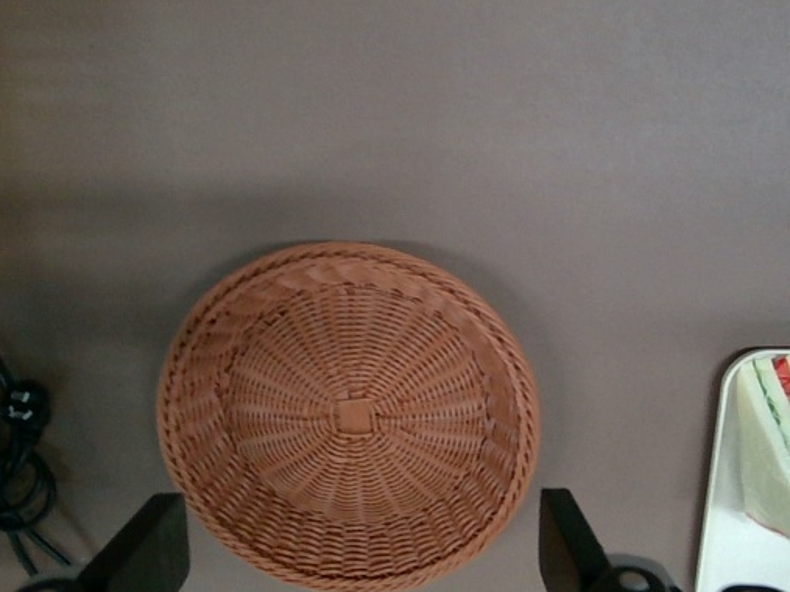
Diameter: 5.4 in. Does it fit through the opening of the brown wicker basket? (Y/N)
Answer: Y
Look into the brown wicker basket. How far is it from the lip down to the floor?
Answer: 1.8 in
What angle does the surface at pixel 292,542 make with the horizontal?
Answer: 57 deg
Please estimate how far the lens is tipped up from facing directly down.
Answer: 16 deg
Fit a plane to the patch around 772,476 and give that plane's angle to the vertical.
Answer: 6 deg
